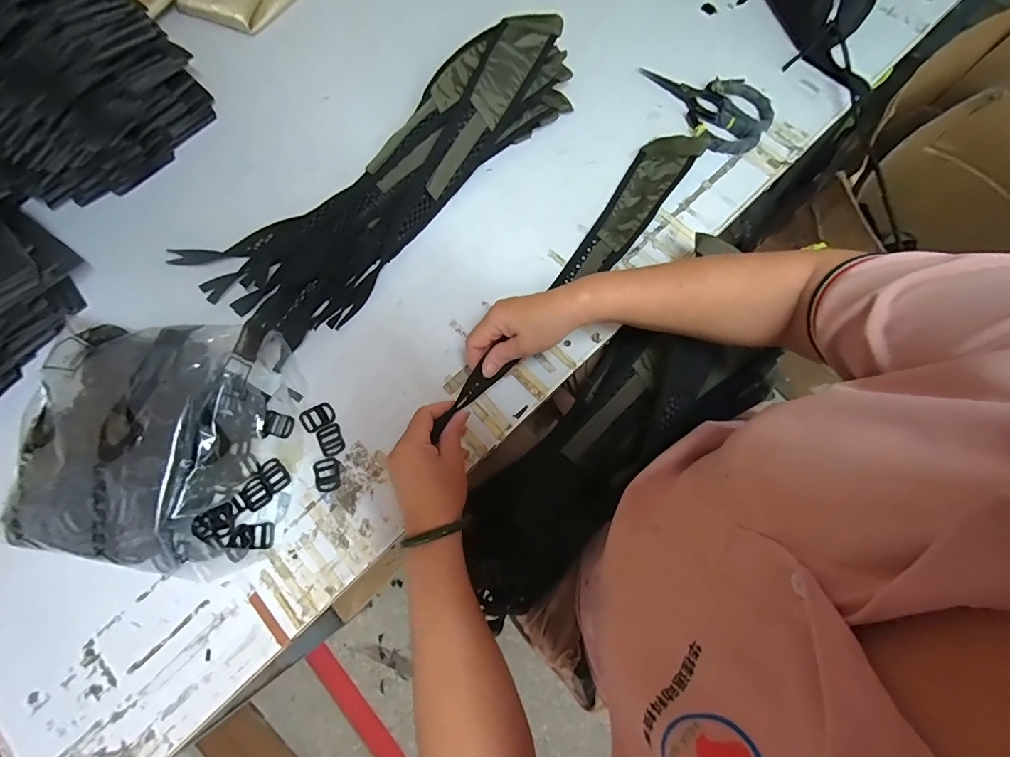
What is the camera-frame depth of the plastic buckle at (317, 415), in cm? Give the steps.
Edge pixels: (302, 425), (333, 408)
Actual size across the line of sight ~ 4.1 cm
Size in the image = sqrt((333 - 302)**2 + (425 - 408)**2) = 35 px
Focal length ~ 430 px
Distance from the camera = focal length * actual size / size in the image = 430 * 4.1 / 35 = 50.4 cm
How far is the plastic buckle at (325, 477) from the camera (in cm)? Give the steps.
Edge pixels: (326, 457), (326, 493)
Actual size across the line of sight ~ 3.9 cm
Size in the image = 493 - 457 = 36 px
Distance from the camera = focal length * actual size / size in the image = 430 * 3.9 / 36 = 46.6 cm
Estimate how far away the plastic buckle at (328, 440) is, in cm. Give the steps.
Edge pixels: (326, 425), (336, 455)
Actual size across the line of sight ~ 3.7 cm
Size in the image = sqrt((336 - 326)**2 + (455 - 425)**2) = 32 px
Distance from the camera = focal length * actual size / size in the image = 430 * 3.7 / 32 = 49.7 cm
